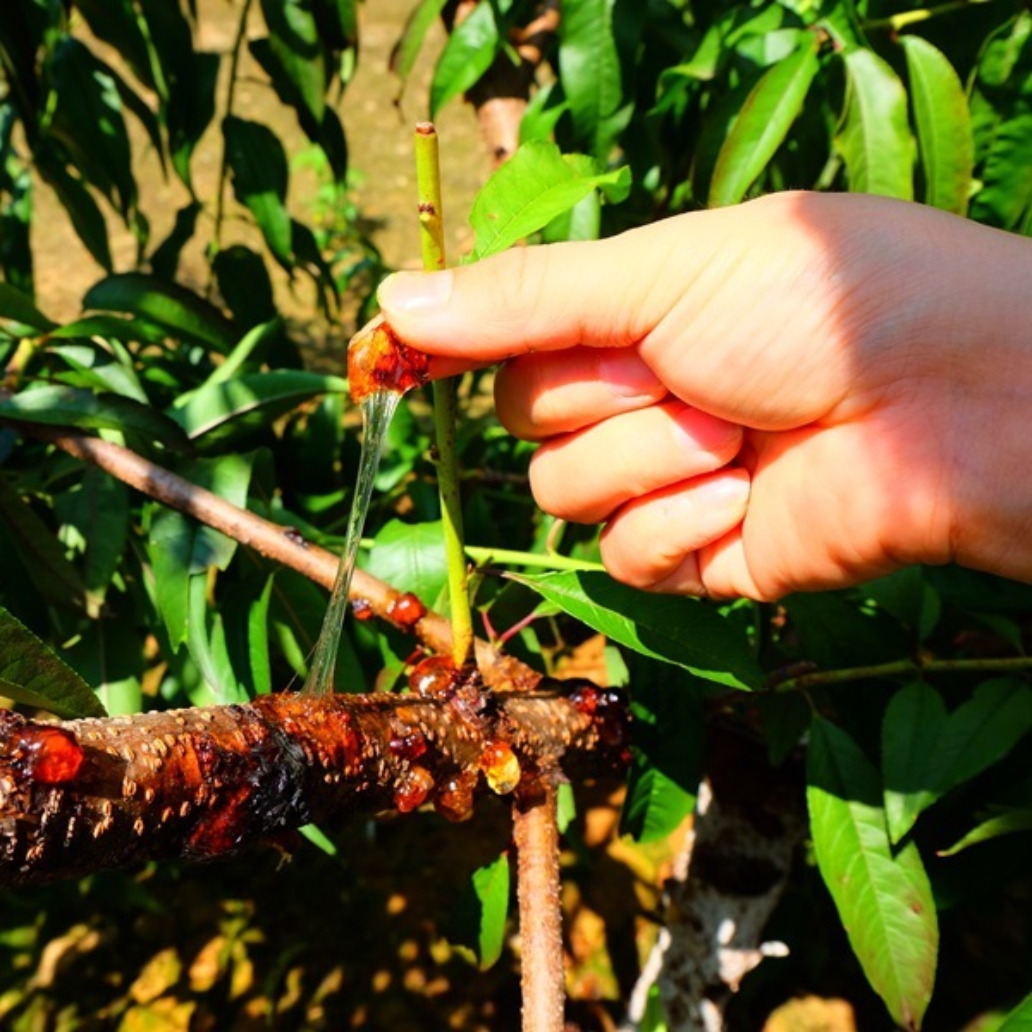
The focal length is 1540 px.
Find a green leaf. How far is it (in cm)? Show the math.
Position in the image: (652, 625)
Opposite edges: (509, 573), (761, 671)
Apparent size = √((761 - 509)² + (671 - 573)²) = 270 px
Actual size ≈ 5.7 cm
Depth = focal length · actual size / apparent size = 1540 · 5.7 / 270 = 32.5 cm
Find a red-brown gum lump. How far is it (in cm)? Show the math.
Position in the image: (382, 363)
Opposite edges: (348, 353), (427, 374)
Apparent size = √((427 - 348)² + (374 - 353)²) = 82 px
Actual size ≈ 1.6 cm
Depth = focal length · actual size / apparent size = 1540 · 1.6 / 82 = 30.0 cm
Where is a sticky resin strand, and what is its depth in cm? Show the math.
Position in the image: (377, 410)
Opposite edges: (319, 692), (391, 331)
Apparent size = √((391 - 319)² + (692 - 331)²) = 368 px
Actual size ≈ 7.3 cm
Depth = focal length · actual size / apparent size = 1540 · 7.3 / 368 = 30.5 cm
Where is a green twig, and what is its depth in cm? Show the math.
Position in the image: (442, 401)
Opposite edges: (422, 122), (463, 664)
Apparent size = √((463 - 422)² + (664 - 122)²) = 544 px
Actual size ≈ 10.4 cm
Depth = focal length · actual size / apparent size = 1540 · 10.4 / 544 = 29.4 cm
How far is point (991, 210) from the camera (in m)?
0.406
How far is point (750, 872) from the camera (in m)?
0.463
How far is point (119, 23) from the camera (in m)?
0.460
